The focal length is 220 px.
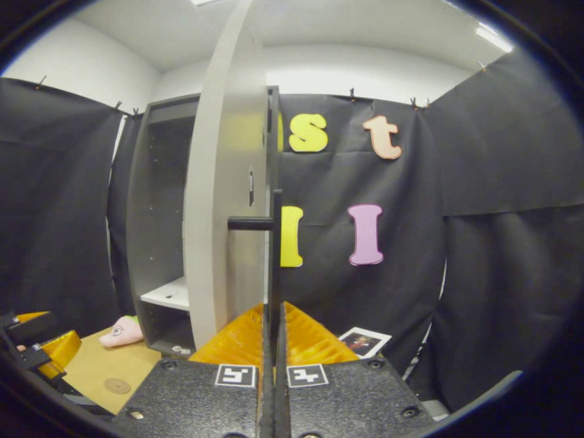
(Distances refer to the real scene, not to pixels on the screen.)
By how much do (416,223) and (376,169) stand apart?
4.17 inches

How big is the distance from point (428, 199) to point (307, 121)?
0.753ft

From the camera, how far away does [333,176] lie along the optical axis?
11.90 inches

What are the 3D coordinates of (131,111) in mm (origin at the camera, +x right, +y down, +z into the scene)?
(-407, -323, 381)

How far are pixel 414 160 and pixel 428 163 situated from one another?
2.6cm

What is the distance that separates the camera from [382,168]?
0.290 m

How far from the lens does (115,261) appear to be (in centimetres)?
38.6

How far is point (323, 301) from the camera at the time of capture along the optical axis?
28.7cm

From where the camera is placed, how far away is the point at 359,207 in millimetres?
289

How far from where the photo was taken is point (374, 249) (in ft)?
0.916

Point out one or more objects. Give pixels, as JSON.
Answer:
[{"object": "door handle", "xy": [276, 256]}]

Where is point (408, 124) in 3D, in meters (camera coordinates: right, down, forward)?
(0.193, -0.172, 0.284)

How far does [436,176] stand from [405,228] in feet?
0.357

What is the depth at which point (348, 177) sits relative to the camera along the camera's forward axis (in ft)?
0.982

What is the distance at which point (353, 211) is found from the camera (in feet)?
0.951
